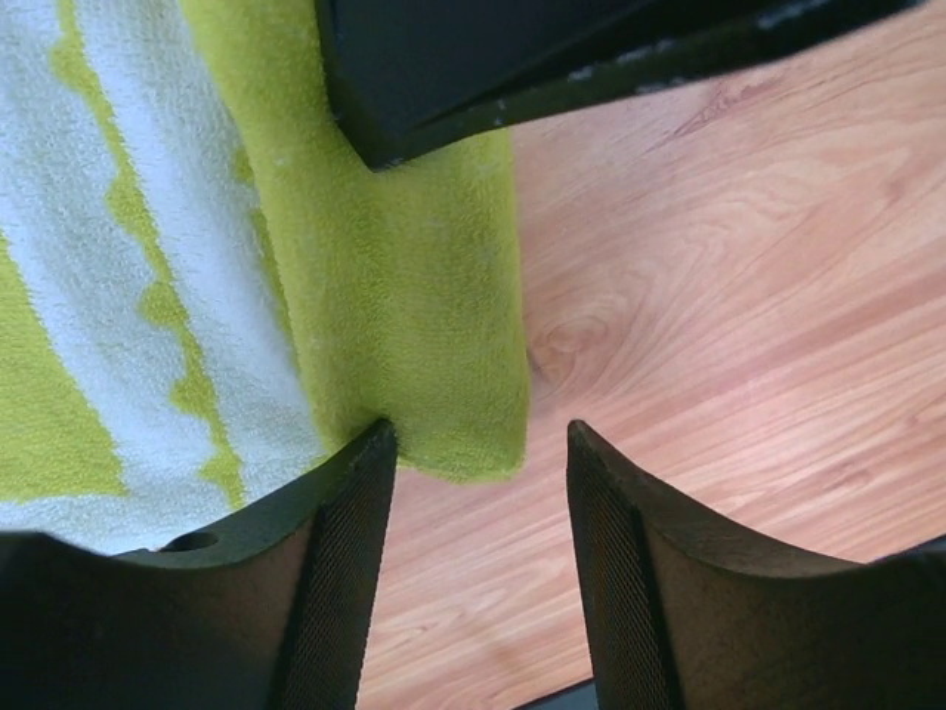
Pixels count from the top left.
Q1. Measure the sideways offset of the towel @ x=228, y=296 from the jaws.
A1. 5.1 centimetres to the left.

